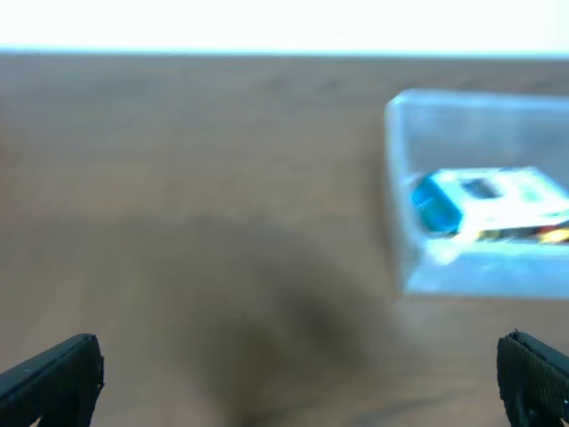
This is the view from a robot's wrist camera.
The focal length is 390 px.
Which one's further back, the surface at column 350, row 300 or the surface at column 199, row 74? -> surface at column 199, row 74
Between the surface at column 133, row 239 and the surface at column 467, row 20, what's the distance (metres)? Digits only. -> 0.577
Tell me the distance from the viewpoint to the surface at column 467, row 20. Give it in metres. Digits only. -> 0.580
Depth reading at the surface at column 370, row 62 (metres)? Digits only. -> 0.613
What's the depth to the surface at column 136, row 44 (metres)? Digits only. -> 0.636
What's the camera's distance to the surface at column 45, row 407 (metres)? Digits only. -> 0.077
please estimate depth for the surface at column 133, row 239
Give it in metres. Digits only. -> 0.400
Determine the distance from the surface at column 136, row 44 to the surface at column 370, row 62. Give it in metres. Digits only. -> 0.378
